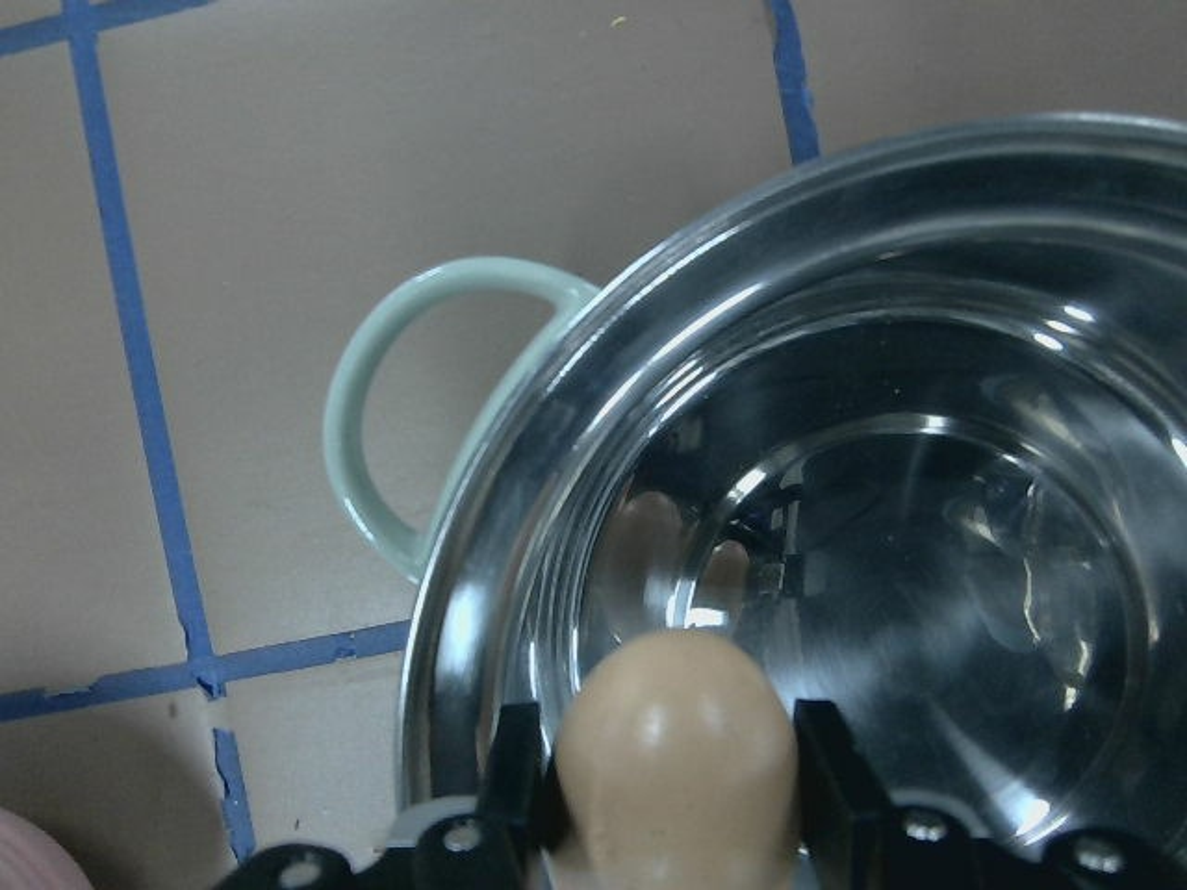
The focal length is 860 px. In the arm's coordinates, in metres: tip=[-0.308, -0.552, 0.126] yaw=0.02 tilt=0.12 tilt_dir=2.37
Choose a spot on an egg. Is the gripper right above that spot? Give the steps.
Egg: at (677, 759)
Where the gripper would land: (664, 755)
Error right in the picture ~ 0.003 m
Error up in the picture ~ 0.009 m
Picture right, in the arm's axes = (cos(yaw), sin(yaw)) = (cos(0.02), sin(0.02)) = (1.000, 0.020)
Picture up, in the arm's axes = (-sin(yaw), cos(yaw)) = (-0.020, 1.000)
Move = error right * picture right + error up * picture up = 0.003 * (1.000, 0.020) + 0.009 * (-0.020, 1.000) = (0.003, 0.009) m
Target = tip + move = (-0.308, -0.552) + (0.003, 0.009) = (-0.305, -0.543) m
Distance to move = sqrt(0.003**2 + 0.009**2) = 0.009 m
Lined up (within 0.02 m)? 0.009 < 0.02, so yes
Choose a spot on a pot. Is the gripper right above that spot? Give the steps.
Pot: at (863, 434)
Where the gripper would land: (664, 755)
Error right in the picture ~ 0.055 m
Error up in the picture ~ 0.059 m
Picture right, in the arm's axes = (cos(yaw), sin(yaw)) = (cos(0.02), sin(0.02)) = (1.000, 0.020)
Picture up, in the arm's axes = (-sin(yaw), cos(yaw)) = (-0.020, 1.000)
Move = error right * picture right + error up * picture up = 0.055 * (1.000, 0.020) + 0.059 * (-0.020, 1.000) = (0.054, 0.060) m
Target = tip + move = (-0.308, -0.552) + (0.054, 0.060) = (-0.254, -0.492) m
Distance to move = sqrt(0.054**2 + 0.060**2) = 0.081 m
Lined up (within 0.02 m)? 0.081 >= 0.02, so no
